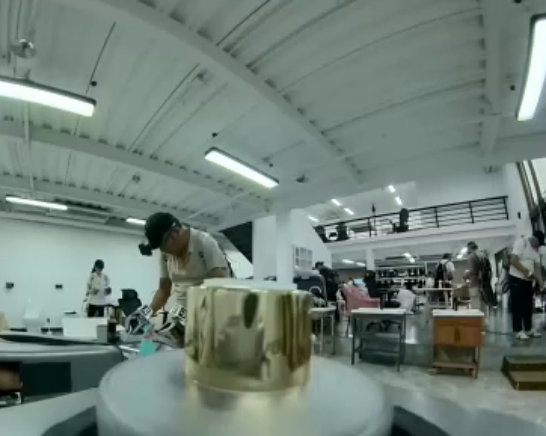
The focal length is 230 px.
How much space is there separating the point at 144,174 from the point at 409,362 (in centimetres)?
476.7

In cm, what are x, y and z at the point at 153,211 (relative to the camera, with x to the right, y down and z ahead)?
(-244.5, -19.5, 433.8)

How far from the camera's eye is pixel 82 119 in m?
1.955

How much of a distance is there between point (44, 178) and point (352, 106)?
4605 millimetres

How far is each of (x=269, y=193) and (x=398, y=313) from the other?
292.6 cm

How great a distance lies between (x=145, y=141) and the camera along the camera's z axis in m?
2.537

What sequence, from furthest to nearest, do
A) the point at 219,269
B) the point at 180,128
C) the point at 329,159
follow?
the point at 329,159 → the point at 180,128 → the point at 219,269

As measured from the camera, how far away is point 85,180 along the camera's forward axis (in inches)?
123.13

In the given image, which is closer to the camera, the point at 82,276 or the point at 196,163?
the point at 196,163

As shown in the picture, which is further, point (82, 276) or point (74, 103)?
point (82, 276)

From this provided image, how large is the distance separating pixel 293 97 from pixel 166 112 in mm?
1258

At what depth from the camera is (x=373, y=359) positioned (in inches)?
106.35

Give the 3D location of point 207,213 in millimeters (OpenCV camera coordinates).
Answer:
(-1505, -133, 5153)

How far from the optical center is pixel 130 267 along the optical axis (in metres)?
4.742

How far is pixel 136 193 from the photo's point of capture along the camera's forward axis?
12.738 ft

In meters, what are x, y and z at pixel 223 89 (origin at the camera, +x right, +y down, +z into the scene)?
(-0.418, -1.192, 1.999)

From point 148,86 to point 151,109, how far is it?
30.7 centimetres

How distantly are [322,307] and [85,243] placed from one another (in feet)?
16.877

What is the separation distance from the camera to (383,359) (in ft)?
8.629

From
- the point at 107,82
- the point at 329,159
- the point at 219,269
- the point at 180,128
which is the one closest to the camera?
the point at 219,269

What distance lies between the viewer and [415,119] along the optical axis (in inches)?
93.28

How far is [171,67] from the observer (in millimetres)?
1675

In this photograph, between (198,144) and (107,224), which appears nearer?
(198,144)
